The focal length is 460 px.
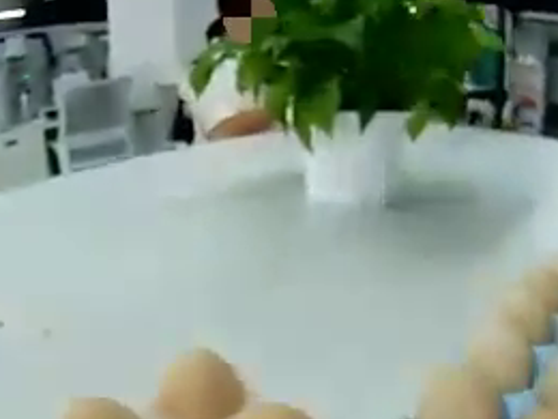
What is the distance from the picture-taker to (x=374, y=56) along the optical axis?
1.523 feet

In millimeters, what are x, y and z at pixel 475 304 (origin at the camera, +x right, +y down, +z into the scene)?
(161, 74, 342)

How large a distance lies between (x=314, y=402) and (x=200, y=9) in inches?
128.93

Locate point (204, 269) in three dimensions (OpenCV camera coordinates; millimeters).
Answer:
(-69, 55, 416)

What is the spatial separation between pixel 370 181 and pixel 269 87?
181 mm

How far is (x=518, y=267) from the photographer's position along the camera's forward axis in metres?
0.409

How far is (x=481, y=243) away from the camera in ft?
1.539

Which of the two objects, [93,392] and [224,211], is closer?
[93,392]

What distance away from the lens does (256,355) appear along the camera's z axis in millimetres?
288

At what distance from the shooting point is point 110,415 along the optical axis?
163 mm

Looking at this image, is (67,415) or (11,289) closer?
(67,415)

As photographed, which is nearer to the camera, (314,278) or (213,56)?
(314,278)

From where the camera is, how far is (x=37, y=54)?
16.372 ft

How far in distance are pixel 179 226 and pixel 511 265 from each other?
0.375m

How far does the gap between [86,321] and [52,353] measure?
4.6 centimetres

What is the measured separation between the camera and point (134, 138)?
107.56 inches

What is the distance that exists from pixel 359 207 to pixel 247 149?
487 millimetres

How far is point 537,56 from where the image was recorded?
16.409 feet

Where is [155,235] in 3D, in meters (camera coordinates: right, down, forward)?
(-0.142, 0.028, 0.512)

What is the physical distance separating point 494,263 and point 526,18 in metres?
6.033

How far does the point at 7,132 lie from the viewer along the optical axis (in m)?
2.153

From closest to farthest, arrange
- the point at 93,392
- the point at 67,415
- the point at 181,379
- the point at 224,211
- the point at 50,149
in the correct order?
1. the point at 67,415
2. the point at 181,379
3. the point at 93,392
4. the point at 224,211
5. the point at 50,149

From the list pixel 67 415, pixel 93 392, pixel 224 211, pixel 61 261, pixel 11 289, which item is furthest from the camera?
pixel 224 211
